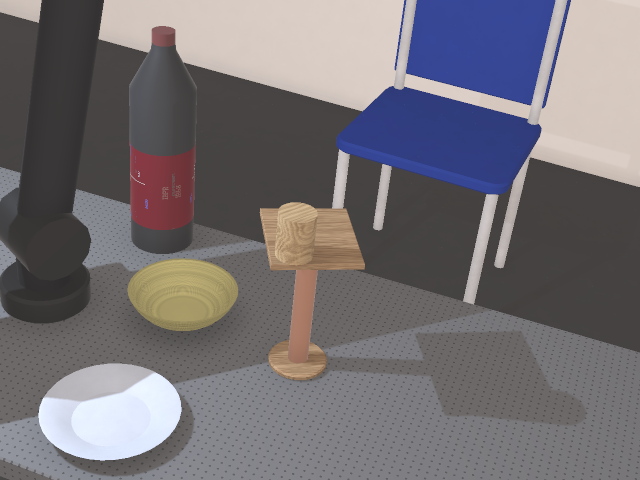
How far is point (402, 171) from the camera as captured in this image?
10.538 ft

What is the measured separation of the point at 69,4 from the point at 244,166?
2.114m

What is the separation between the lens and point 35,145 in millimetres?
1096

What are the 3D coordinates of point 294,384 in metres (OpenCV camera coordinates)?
(-0.030, 0.172, 1.136)

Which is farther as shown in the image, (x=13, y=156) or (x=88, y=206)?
(x=13, y=156)

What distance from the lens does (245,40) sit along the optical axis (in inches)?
143.66

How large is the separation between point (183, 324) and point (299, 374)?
0.500 feet

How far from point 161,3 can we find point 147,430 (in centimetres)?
294.3

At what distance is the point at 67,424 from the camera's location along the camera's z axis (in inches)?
40.83

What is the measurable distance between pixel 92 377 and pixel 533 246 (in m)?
2.014

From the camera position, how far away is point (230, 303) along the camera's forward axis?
1.209 metres

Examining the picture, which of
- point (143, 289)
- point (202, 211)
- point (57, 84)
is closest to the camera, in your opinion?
point (57, 84)

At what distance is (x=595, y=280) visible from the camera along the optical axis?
2762mm

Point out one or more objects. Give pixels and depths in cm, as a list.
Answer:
- cylinder [296,233]: 99.6 cm
- bottle [162,148]: 124.9 cm

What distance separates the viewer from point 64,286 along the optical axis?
1.197 meters

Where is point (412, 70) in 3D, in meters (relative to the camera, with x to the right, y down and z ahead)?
(0.252, -0.461, 2.604)

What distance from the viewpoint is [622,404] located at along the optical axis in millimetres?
1161

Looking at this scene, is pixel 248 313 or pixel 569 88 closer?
pixel 248 313
